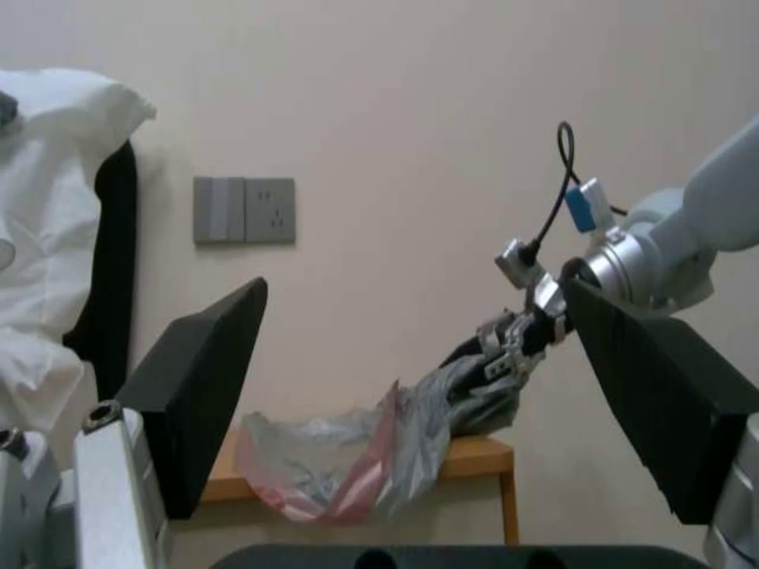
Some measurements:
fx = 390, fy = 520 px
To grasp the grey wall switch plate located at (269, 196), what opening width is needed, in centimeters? 8.7 centimeters
